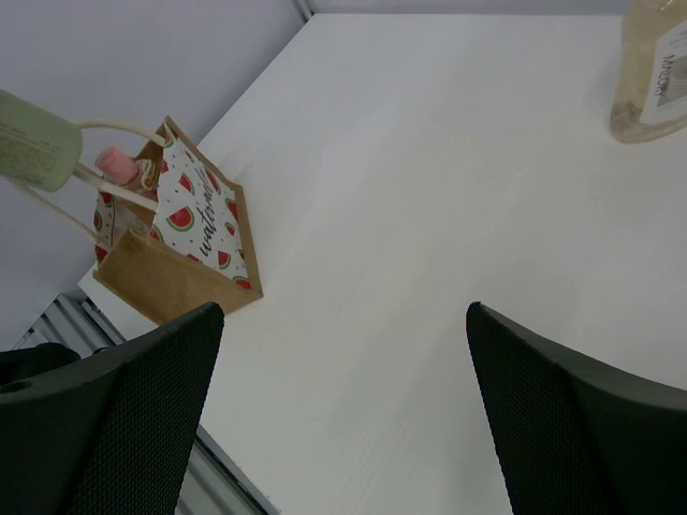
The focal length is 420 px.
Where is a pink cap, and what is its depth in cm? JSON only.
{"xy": [113, 161], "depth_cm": 44.9}
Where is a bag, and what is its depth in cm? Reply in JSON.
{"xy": [173, 254], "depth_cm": 43.8}
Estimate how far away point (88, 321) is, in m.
0.662
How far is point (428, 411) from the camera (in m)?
0.380
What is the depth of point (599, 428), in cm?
6.9
